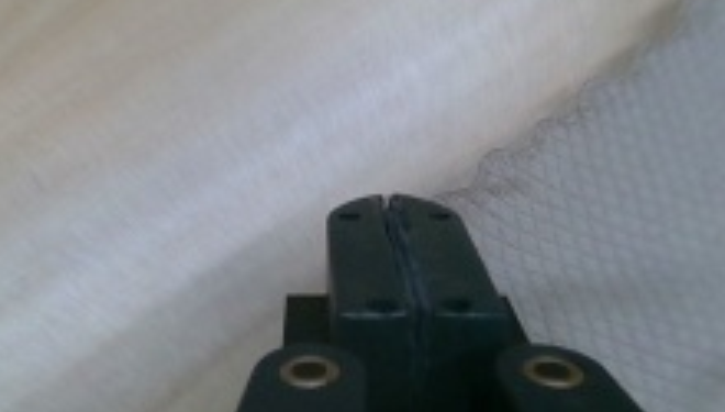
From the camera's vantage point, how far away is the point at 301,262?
133mm

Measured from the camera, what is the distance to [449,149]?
142mm

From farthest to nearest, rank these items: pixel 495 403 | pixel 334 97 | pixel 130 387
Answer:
pixel 334 97
pixel 130 387
pixel 495 403

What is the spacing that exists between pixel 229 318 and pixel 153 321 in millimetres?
14

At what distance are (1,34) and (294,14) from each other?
0.202 feet

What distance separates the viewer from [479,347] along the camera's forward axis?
8.0 cm

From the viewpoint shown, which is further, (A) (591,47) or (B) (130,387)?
(A) (591,47)

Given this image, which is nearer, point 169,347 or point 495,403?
point 495,403

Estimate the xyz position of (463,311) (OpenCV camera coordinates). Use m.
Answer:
(0.011, 0.012, 0.080)

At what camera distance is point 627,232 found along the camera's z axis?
0.118 metres

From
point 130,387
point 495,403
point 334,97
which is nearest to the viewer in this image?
point 495,403

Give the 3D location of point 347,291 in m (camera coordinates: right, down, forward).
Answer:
(-0.002, 0.010, 0.083)

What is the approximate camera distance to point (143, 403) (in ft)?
0.403

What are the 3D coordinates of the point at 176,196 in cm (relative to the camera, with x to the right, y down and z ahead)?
(-3.6, -0.2, 13.6)

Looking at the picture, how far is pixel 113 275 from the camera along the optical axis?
0.130 metres

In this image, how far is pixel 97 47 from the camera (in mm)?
145

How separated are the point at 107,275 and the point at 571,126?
0.289 feet

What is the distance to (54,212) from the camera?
133 mm

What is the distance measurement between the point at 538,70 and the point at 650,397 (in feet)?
0.229

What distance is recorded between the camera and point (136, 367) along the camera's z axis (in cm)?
12.5

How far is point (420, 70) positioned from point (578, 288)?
5.7 centimetres
